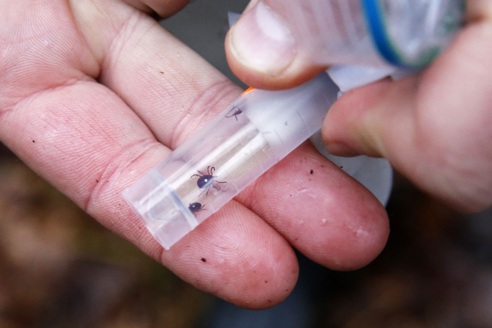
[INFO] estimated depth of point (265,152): 76mm
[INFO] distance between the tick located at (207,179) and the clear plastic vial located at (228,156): 5mm
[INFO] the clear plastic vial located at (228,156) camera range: 78mm
